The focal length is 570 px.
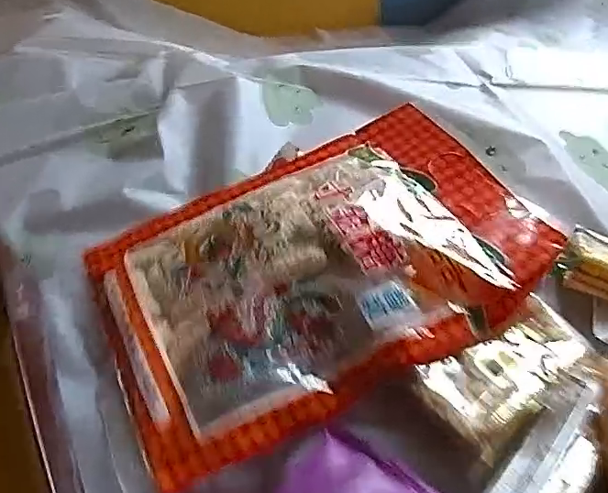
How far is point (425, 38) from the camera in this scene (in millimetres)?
867

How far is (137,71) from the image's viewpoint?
17.10 inches

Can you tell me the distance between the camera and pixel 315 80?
15.05 inches

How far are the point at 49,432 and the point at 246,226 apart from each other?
0.401 ft

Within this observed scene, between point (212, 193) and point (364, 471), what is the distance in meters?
0.17

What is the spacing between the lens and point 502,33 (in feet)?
2.57

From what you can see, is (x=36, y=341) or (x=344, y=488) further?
(x=36, y=341)

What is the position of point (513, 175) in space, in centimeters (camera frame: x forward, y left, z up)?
(32.3, -12.4, 4.6)

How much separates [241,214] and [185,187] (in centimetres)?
6.2

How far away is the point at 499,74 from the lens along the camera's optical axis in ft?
1.35

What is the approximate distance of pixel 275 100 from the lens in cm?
35.9

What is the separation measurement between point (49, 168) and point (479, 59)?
33.1 cm

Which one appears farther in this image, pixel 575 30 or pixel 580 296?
pixel 575 30

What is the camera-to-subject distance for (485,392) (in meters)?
0.20

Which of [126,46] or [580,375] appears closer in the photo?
[580,375]

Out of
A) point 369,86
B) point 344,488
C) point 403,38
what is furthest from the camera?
point 403,38

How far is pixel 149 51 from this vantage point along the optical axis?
0.48 metres

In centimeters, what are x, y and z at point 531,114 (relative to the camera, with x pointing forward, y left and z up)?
(37.4, -15.9, 10.0)

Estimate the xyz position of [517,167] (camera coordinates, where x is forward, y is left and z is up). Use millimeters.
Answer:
(328, -129, 52)

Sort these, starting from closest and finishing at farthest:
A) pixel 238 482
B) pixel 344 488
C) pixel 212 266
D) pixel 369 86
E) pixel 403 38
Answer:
pixel 344 488 → pixel 238 482 → pixel 212 266 → pixel 369 86 → pixel 403 38

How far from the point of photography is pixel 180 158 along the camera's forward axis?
1.042 ft

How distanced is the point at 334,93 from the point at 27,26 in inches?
15.46

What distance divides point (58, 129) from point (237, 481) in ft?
0.94
